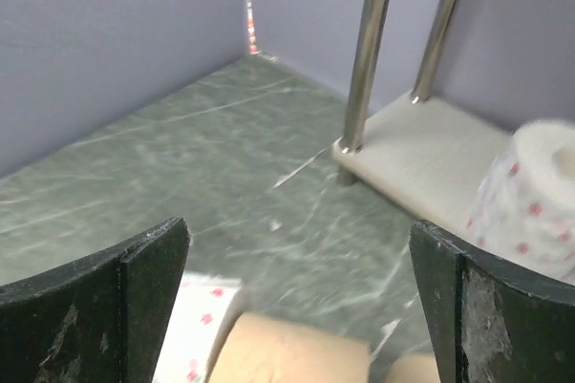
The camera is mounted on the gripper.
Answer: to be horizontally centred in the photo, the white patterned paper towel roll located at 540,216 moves left.
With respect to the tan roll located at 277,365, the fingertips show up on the right side of the frame.
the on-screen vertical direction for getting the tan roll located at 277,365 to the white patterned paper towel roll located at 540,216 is up
